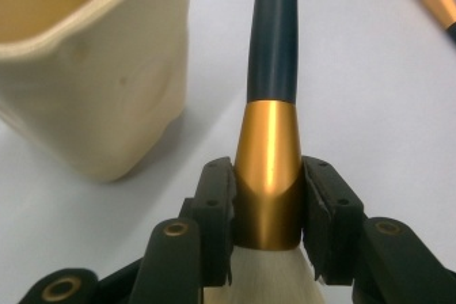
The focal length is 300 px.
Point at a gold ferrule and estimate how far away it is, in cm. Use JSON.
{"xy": [268, 158], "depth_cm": 7.7}
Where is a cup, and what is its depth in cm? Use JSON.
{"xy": [72, 64], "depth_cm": 8.1}
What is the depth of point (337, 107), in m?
0.22
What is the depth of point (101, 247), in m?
0.16
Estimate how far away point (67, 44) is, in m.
0.07
